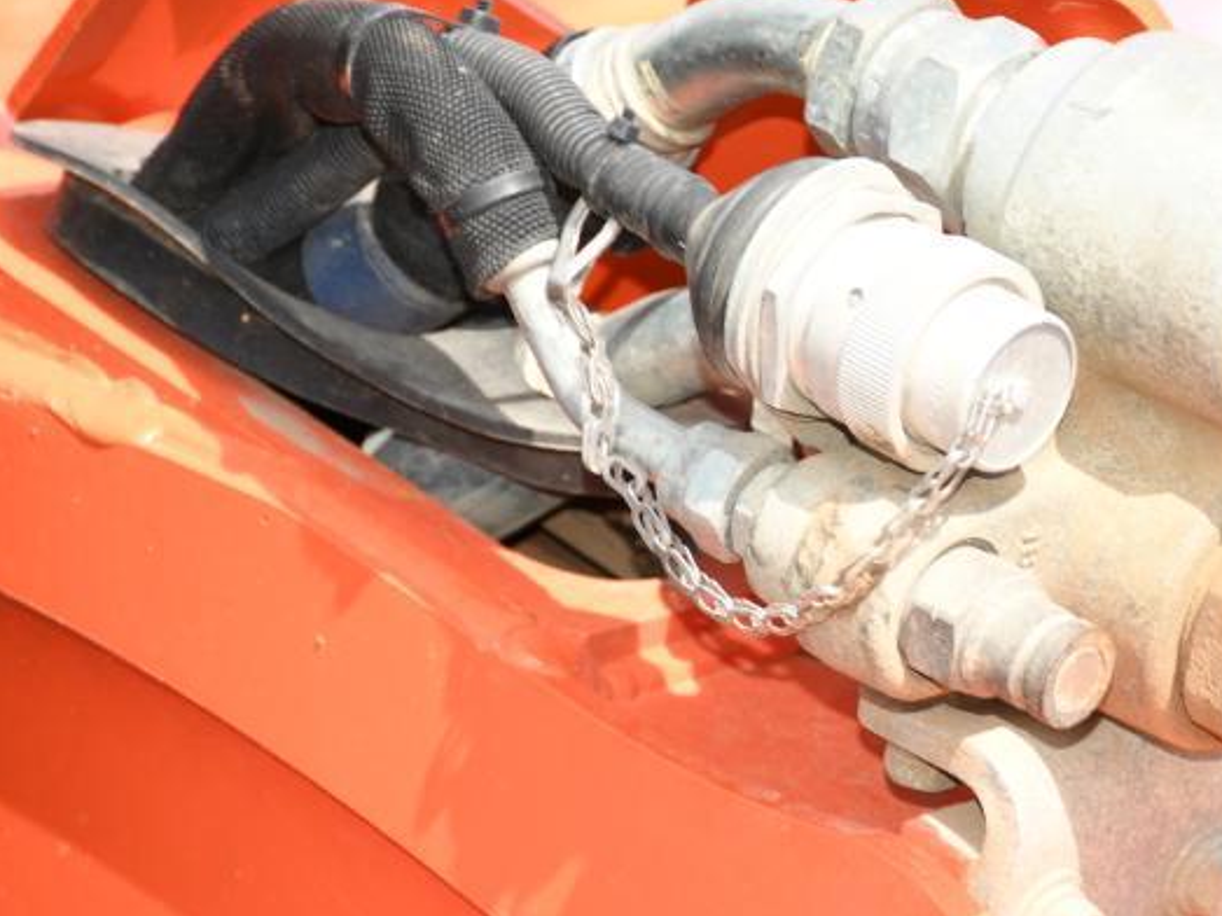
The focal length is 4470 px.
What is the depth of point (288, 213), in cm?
132.5
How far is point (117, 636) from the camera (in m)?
1.31
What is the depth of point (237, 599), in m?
1.28
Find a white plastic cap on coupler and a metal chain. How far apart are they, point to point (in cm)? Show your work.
White plastic cap on coupler: at (877, 314), depth: about 111.7 cm
Metal chain: at (664, 526), depth: about 118.5 cm
Difference in the image plane: about 8.0 cm
Depth difference = 118.5 - 111.7 = 6.8 cm
Distance = sqrt(difference in the image plane^2 + depth difference^2) = sqrt(8.0^2 + 6.8^2) = 10.5 cm
